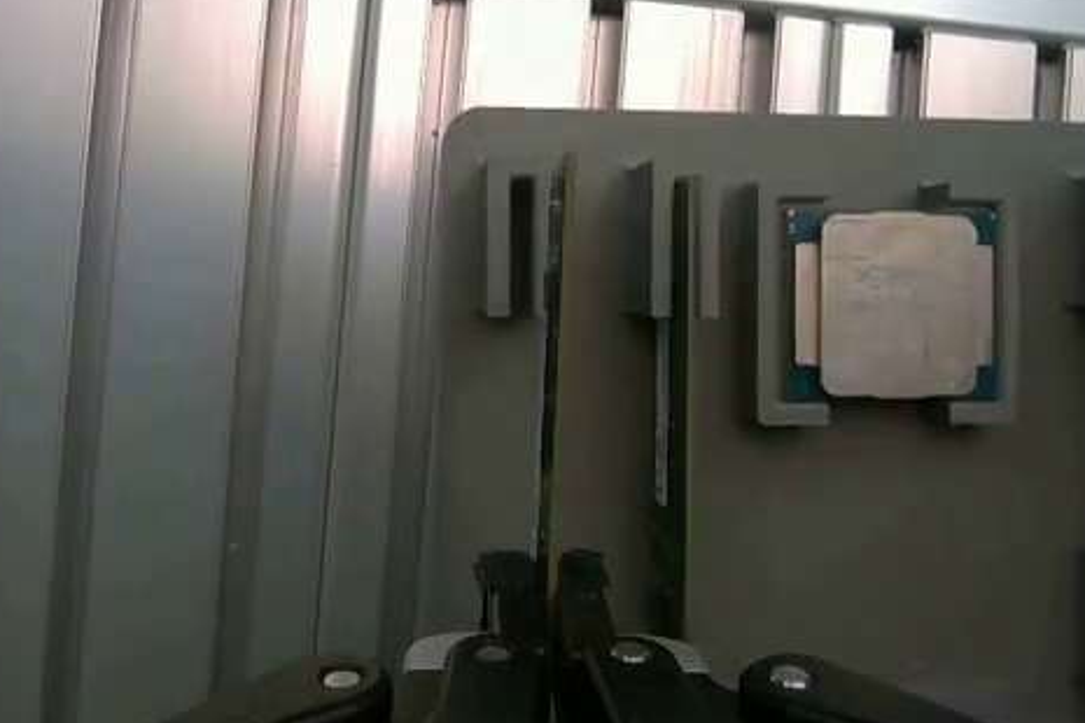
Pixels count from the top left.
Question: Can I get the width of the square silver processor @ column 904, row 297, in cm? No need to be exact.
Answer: Approximately 5cm.

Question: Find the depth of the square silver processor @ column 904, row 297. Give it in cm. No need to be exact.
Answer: Somewhere near 21cm.

